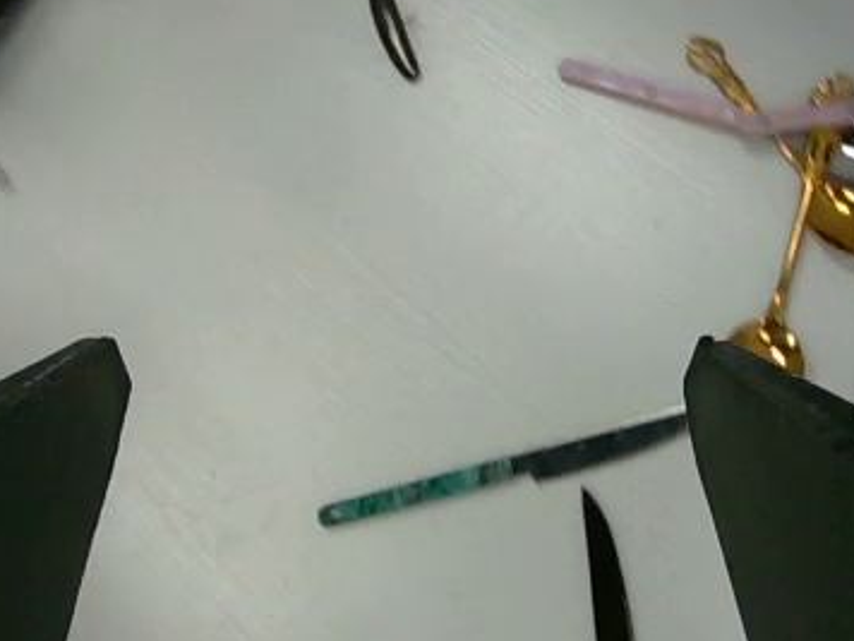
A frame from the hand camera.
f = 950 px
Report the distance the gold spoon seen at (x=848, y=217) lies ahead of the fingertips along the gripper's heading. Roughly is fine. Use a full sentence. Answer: In the gripper's forward direction, the gap from the tips to the gold spoon seen at (x=848, y=217) measures 242 mm.
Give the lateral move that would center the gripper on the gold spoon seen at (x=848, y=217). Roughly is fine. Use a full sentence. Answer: The horizontal offset in the image from the tool tip to the gold spoon seen at (x=848, y=217) is 230 mm to the right.
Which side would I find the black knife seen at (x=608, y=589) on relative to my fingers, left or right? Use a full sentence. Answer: To reach the black knife seen at (x=608, y=589), the hand has to go right.
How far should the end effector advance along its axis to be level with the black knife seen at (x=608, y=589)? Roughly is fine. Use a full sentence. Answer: Looking down the gripper's axis, the fingertips are behind the black knife seen at (x=608, y=589) by 97 mm.
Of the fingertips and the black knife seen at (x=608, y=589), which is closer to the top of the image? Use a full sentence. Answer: The fingertips are nearer the top of the image than the black knife seen at (x=608, y=589).
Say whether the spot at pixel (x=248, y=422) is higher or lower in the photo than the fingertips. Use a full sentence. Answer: In the photo, the spot at pixel (x=248, y=422) appears lower than the fingertips.
